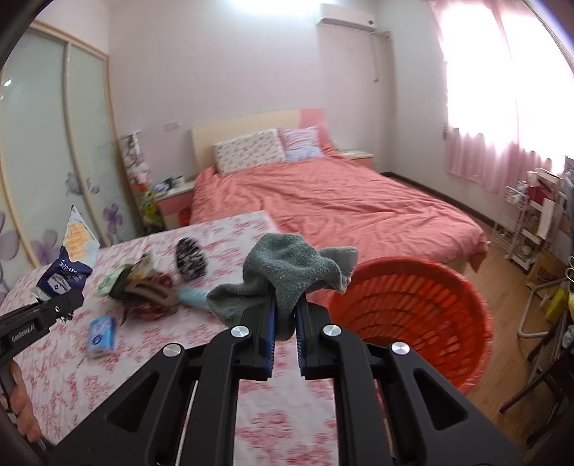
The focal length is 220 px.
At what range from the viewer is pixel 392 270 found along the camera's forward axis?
0.367 metres

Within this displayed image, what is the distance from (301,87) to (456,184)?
2.079 meters

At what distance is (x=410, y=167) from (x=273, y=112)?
74.66 inches

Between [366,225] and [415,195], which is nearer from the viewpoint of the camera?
[366,225]

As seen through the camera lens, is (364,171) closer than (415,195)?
No

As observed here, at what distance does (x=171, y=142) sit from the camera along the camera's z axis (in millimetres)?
1967

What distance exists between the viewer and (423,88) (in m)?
1.851

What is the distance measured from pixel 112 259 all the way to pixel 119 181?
1956 mm

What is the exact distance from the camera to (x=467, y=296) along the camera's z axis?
259mm

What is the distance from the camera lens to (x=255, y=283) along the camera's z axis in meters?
0.116

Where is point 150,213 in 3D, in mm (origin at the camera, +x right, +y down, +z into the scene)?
(-1456, -223, 2045)

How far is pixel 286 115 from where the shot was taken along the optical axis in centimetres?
215.6

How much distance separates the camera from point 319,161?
205.7cm

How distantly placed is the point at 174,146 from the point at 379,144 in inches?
102.18

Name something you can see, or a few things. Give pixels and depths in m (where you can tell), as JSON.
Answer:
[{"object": "grey-green cloth", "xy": [291, 272], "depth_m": 0.107}, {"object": "blue tissue pack", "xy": [102, 337]}, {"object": "pink cover", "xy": [341, 204], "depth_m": 1.191}, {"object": "orange basket", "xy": [423, 305], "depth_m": 0.359}]

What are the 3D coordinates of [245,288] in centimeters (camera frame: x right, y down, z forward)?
(-2.2, 2.9, 11.6)

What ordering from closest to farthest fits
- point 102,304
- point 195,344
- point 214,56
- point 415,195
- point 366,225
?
point 195,344, point 102,304, point 366,225, point 415,195, point 214,56

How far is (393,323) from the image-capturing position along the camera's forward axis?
0.420m
